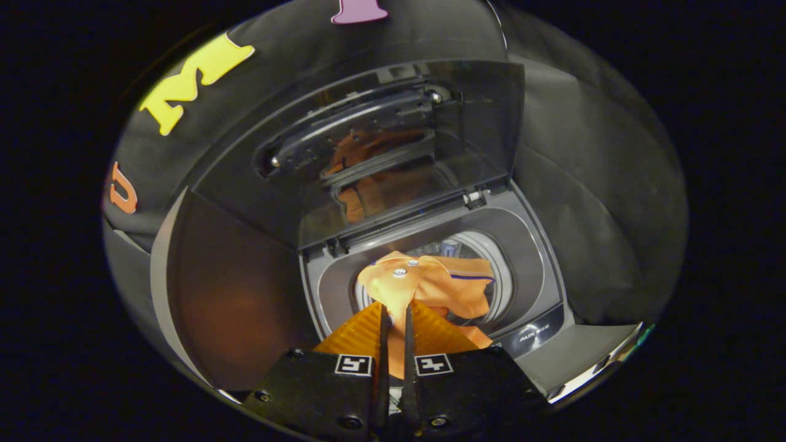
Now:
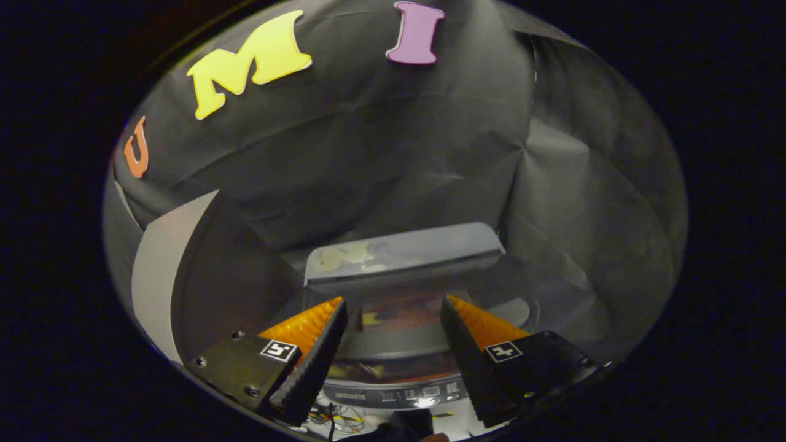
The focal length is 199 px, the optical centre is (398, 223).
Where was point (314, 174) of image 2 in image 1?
hidden
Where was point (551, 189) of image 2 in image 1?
[550, 119]
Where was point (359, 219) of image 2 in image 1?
hidden
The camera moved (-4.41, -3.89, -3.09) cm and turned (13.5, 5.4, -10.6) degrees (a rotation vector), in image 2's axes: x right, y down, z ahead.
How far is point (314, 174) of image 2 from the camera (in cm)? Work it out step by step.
In image 1: hidden, so can't triangulate
Estimated depth: about 48.1 cm
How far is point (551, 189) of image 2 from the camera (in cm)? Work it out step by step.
In image 1: (550, 119)
Lens distortion: too large to triangulate
Estimated depth: about 45.0 cm
